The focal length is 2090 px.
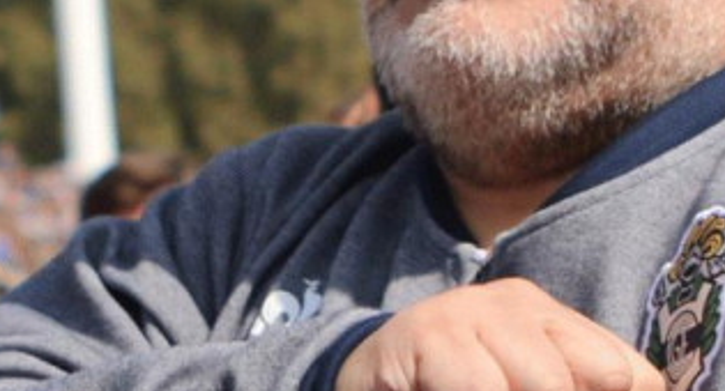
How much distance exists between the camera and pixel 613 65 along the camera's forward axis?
173 cm

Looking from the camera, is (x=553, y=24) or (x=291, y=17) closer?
(x=553, y=24)

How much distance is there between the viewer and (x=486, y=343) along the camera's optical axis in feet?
4.41

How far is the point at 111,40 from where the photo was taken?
174ft

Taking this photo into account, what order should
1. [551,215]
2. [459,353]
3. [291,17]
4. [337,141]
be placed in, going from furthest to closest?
[291,17] > [337,141] > [551,215] > [459,353]

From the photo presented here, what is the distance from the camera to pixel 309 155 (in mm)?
1986

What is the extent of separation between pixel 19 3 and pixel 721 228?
53481 millimetres

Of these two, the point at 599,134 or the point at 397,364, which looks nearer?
the point at 397,364

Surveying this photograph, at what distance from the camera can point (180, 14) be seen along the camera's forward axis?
178ft

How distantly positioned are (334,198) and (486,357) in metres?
0.57

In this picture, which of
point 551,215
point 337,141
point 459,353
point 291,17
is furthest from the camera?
point 291,17

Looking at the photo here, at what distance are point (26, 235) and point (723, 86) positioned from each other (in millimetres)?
25586

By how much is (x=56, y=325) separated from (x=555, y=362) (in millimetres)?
605

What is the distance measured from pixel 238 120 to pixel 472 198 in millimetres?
50724

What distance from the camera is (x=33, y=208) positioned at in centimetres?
3191

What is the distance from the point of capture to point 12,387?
167 cm

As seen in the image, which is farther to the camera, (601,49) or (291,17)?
(291,17)

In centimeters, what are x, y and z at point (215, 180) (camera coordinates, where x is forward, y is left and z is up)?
(195, 14, 1)

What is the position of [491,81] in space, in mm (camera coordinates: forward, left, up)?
(1737, -107, 95)

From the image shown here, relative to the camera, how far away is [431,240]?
1.77 metres

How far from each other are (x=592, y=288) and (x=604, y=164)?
0.15 m

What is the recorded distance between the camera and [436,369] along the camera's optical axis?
4.39 ft

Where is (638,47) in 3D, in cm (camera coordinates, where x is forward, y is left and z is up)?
(174, -23, 12)
